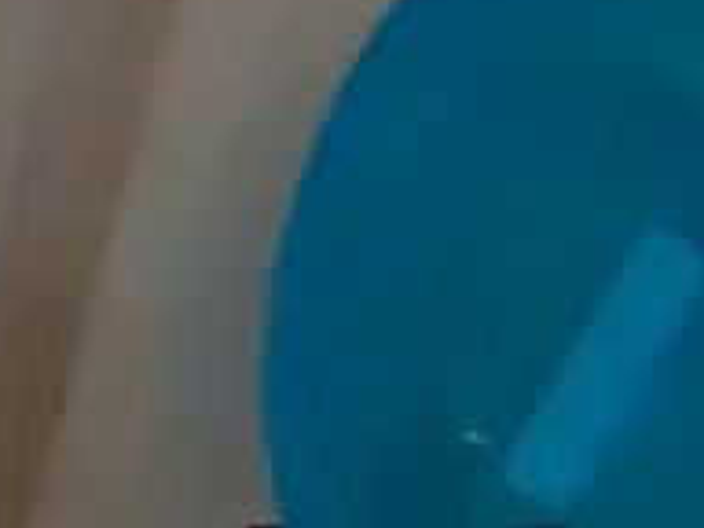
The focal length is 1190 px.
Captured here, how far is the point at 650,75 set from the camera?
0.173 m

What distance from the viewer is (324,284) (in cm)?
16.1

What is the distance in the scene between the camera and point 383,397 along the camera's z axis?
0.542 feet

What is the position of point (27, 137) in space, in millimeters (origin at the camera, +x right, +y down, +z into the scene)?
(-43, -16, 158)

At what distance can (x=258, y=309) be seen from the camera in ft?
0.546

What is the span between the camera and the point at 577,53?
0.169 meters

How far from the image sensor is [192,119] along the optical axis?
165 mm

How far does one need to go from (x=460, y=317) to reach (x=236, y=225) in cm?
3.4

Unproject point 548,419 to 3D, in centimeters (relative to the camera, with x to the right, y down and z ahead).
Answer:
(2.8, 2.3, 17.3)

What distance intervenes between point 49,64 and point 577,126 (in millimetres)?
74

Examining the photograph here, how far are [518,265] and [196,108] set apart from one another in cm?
5.1

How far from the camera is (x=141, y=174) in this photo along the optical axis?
162 millimetres

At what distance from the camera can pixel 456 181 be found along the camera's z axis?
0.555ft

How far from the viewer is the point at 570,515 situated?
0.173 metres

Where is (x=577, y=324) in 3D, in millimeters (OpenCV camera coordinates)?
(33, 9, 176)
